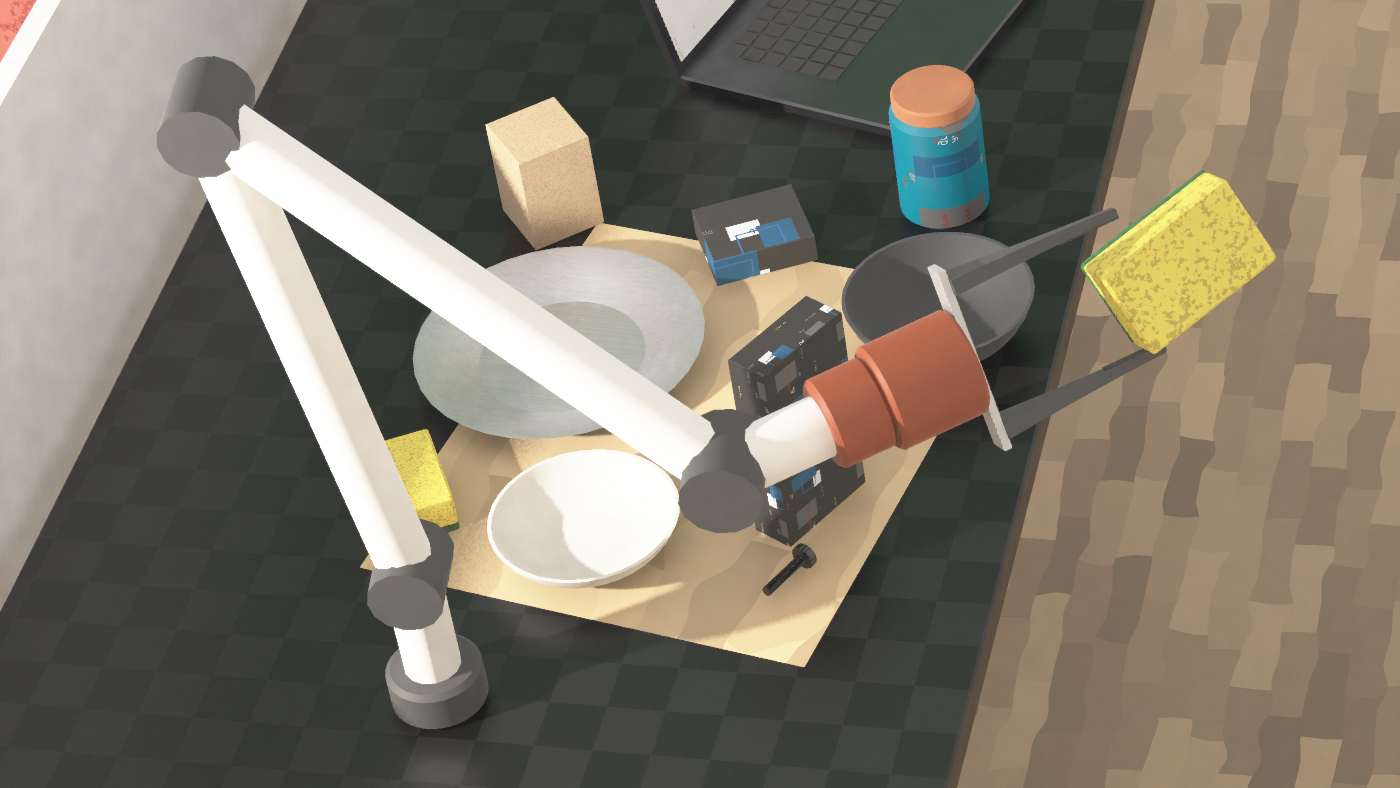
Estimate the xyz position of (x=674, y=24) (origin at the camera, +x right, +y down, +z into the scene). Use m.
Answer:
(-0.022, -0.316, 3.497)

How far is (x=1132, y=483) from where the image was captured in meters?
4.21

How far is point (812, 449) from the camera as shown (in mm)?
2614

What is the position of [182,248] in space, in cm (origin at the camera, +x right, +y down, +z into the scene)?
(-43.5, -12.2, 343.9)

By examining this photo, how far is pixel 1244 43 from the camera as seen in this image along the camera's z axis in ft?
15.59

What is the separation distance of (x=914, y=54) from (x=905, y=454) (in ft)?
1.62

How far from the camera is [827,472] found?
3061mm

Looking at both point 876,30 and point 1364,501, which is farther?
point 1364,501

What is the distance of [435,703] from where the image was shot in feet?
9.66

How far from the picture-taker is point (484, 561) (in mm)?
3095

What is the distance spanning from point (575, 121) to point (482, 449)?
41.6 cm

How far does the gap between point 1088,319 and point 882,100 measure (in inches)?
40.29

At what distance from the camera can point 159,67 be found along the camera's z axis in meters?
3.44

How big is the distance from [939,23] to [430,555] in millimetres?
855

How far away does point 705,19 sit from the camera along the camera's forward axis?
3532 mm

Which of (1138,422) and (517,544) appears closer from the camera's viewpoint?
(517,544)

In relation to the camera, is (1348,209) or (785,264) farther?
(1348,209)
